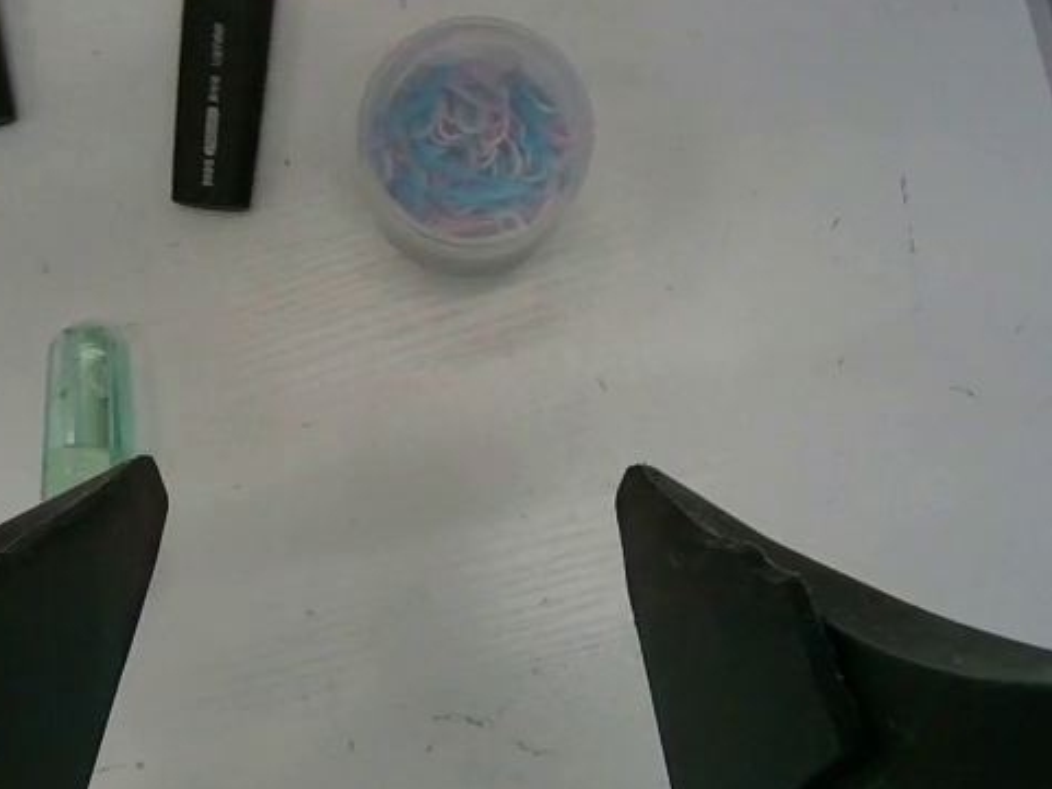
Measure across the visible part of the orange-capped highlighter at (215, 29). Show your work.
Actual size ≈ 2.6 cm
Edges: (182, 26), (269, 34)
Size in the image = sqrt((269 - 182)^2 + (34 - 26)^2) = 87 px
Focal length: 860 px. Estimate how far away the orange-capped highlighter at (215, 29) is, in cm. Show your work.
Distance from the camera = focal length * actual size / size in the image = 860 * 2.6 / 87 = 25.7 cm
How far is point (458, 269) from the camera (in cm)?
26.0
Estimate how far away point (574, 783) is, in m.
0.268
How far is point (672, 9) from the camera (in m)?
0.265
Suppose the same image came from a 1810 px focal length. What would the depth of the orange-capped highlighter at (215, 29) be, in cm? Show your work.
Distance from the camera = focal length * actual size / size in the image = 1810 * 2.6 / 87 = 54.1 cm
